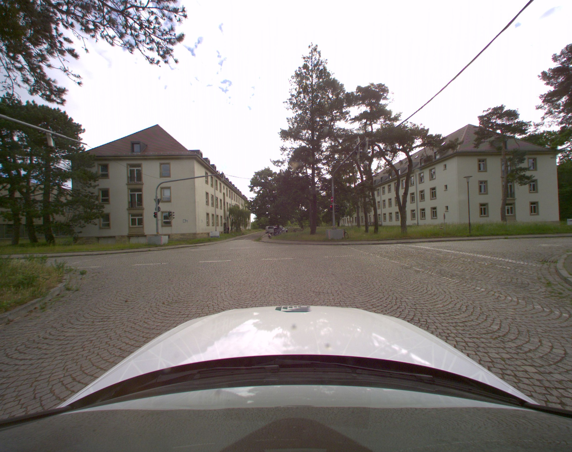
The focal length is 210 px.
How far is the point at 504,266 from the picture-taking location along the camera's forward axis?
7318mm

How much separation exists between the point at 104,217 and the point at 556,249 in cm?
3948

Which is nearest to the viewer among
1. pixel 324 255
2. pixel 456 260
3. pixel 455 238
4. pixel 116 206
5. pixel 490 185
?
pixel 456 260

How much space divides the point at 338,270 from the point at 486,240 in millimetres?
15989

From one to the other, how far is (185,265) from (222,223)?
37.6 m

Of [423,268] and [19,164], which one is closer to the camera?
[423,268]

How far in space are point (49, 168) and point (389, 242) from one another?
38.7 meters

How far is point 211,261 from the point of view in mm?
9926

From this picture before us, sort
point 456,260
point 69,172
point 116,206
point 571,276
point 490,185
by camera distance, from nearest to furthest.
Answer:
1. point 571,276
2. point 456,260
3. point 69,172
4. point 116,206
5. point 490,185

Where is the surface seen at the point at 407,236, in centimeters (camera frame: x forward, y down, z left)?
(1934, 108, -1066)

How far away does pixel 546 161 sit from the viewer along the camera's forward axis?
34.2m

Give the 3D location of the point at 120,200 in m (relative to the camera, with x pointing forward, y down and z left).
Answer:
(30.13, -3.33, 23.83)

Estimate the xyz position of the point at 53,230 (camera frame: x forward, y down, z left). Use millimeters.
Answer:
(22510, 554, 24817)

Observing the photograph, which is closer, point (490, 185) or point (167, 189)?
point (167, 189)

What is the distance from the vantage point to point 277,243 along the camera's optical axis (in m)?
21.4

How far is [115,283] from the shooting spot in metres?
6.49

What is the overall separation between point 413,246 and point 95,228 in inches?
1520

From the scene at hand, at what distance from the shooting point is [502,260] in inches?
327

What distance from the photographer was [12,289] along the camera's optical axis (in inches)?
195

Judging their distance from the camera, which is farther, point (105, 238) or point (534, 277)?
point (105, 238)

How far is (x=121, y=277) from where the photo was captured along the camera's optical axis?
730 cm

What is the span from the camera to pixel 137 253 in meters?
15.4

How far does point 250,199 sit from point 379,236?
25719mm
